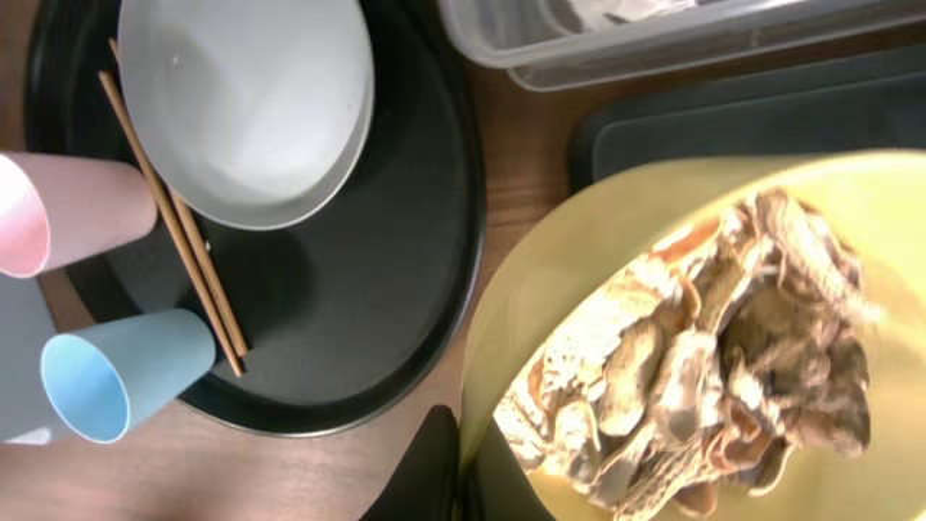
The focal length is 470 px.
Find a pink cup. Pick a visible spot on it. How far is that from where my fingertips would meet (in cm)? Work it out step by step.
Where the fingertips would meet: pixel (457, 432), depth ≈ 9.5 cm
Pink cup: pixel (78, 209), depth ≈ 29.5 cm
Forward = object depth - fingertip depth = 29.5 - 9.5 = 20.0 cm
Right of the fingertips ≈ -24.1 cm
Down from the fingertips ≈ -6.7 cm
Straight-line distance = √(forward² + right² + down²) = √(20.0² + (-24.1)² + (-6.7)²) = 32.0 cm
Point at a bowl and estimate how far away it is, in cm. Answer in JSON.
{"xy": [246, 73], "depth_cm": 30.3}
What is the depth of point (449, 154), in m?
0.28
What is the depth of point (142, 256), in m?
0.37
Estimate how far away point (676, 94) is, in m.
0.23
